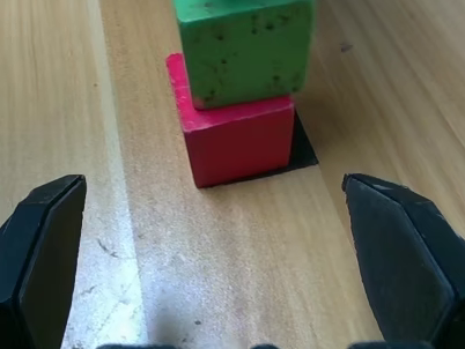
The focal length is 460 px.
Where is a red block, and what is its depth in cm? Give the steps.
Position in the image: (236, 141)
Opposite edges: (180, 122), (288, 97)
Apparent size = √((288 − 180)² + (122 − 97)²) = 111 px
True size ≈ 3.8 cm
Depth = focal length × true size / apparent size = 460 × 3.8 / 111 = 15.7 cm
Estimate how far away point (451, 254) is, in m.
0.083
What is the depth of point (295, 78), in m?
0.149
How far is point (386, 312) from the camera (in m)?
0.099
